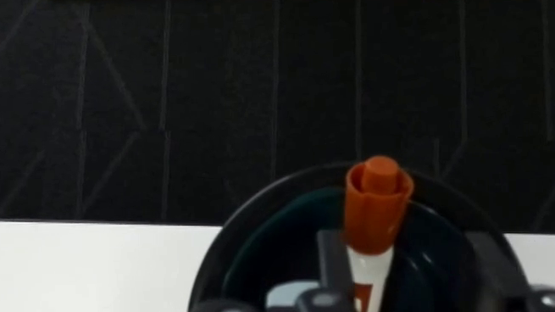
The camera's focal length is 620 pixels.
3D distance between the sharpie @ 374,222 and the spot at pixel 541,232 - 956 mm
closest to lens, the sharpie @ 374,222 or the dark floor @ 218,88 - The sharpie
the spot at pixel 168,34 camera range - 1131 mm
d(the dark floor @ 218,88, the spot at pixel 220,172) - 151 mm
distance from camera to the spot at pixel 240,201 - 1057 mm
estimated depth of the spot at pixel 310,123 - 1086 mm
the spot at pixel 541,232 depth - 1030 mm
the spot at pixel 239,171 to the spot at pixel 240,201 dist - 52 mm
